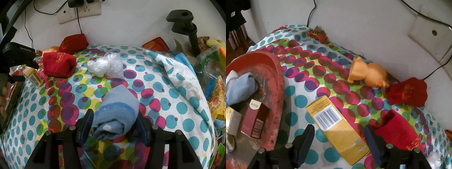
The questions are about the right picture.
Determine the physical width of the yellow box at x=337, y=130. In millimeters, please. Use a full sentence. The real width of the yellow box at x=337, y=130 is roughly 29 mm.
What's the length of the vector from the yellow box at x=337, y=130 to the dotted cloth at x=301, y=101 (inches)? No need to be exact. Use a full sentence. The distance from the yellow box at x=337, y=130 to the dotted cloth at x=301, y=101 is 4 in.
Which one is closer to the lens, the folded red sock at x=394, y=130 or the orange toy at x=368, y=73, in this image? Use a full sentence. When the folded red sock at x=394, y=130 and the orange toy at x=368, y=73 are compared by distance to the camera, the closer is the folded red sock.
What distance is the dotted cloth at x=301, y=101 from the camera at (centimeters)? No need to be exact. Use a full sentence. The dotted cloth at x=301, y=101 appears at a camera distance of 17 cm.
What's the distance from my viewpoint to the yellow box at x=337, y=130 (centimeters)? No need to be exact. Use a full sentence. The z-distance from the camera to the yellow box at x=337, y=130 is 11 cm.
